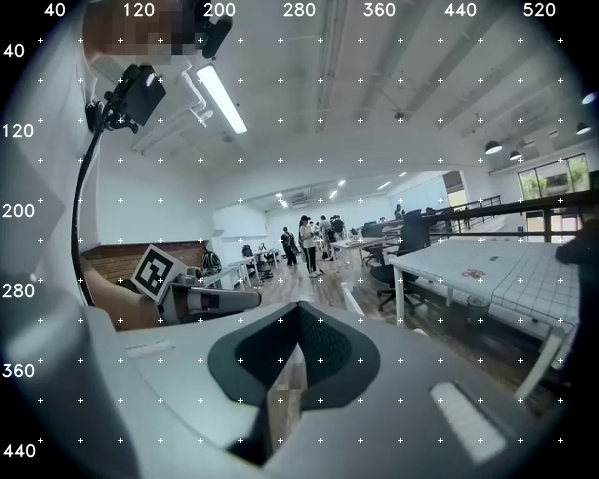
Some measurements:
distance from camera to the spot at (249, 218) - 16.6 ft
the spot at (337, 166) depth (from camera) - 9.9 ft
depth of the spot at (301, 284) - 10.5 ft
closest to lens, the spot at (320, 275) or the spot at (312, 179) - the spot at (312, 179)
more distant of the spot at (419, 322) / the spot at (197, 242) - the spot at (197, 242)
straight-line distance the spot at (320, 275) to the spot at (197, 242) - 10.0 ft
